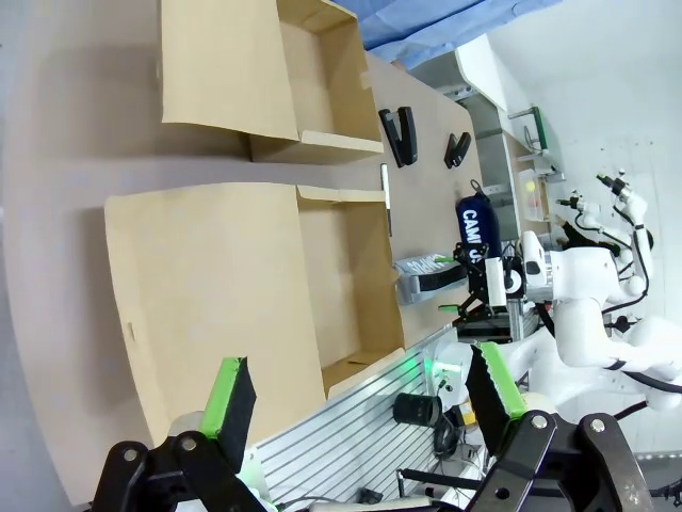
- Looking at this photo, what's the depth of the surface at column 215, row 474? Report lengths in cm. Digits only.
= 7.9
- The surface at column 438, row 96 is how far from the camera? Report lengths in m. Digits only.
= 0.969
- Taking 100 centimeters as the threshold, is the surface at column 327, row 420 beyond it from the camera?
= no
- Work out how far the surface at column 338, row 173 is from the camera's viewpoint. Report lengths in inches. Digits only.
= 23.8
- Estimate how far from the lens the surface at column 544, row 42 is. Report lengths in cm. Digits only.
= 204.3
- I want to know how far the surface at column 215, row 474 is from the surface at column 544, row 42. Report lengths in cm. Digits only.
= 284.6
